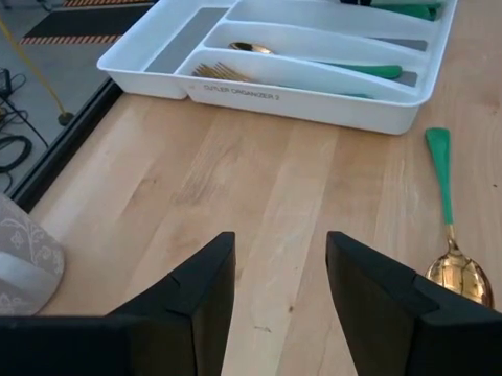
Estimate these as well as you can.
What is the distance that the fingertips are from the fork @ (220, 71)?
Roughly 33.5 cm

